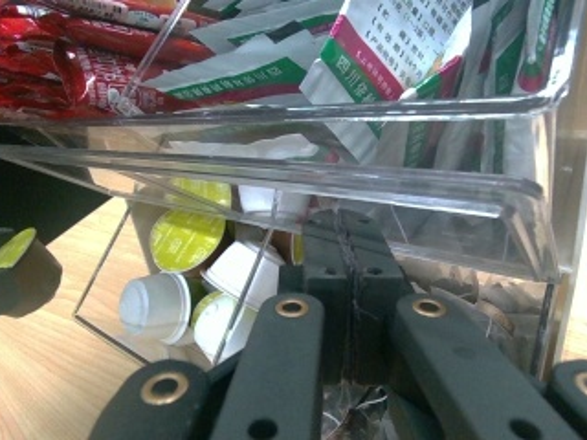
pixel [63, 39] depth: 13.5 cm
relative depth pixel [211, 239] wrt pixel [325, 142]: 15.5 cm
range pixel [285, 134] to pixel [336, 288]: 3.4 cm
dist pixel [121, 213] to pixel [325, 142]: 53.7 cm
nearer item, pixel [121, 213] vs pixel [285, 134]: pixel [285, 134]
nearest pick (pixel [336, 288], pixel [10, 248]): pixel [336, 288]
